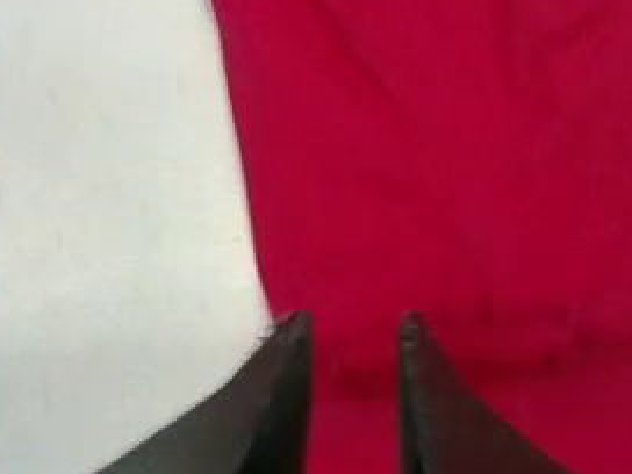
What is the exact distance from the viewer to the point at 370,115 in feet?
1.129

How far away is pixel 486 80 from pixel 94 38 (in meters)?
0.148

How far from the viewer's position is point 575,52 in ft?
1.159

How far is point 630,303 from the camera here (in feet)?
1.142

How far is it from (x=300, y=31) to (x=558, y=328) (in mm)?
151

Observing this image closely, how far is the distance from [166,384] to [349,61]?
0.452ft

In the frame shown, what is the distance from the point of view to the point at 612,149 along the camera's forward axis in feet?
1.151

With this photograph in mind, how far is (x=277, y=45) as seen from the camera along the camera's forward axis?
342mm

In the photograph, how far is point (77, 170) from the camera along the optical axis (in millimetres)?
334

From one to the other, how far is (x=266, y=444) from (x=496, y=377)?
262mm

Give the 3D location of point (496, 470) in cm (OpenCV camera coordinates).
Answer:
(1.7, 2.2, 8.3)

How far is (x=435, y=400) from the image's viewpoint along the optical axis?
0.340 feet

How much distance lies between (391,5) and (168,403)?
17.1 cm

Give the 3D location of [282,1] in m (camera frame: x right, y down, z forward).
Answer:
(-0.012, -0.089, 0.344)

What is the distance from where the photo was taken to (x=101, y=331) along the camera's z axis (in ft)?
1.088

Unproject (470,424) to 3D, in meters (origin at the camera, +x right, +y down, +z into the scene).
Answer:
(0.017, 0.020, 0.096)

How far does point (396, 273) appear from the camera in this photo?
1.119ft

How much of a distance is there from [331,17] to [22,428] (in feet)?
0.611
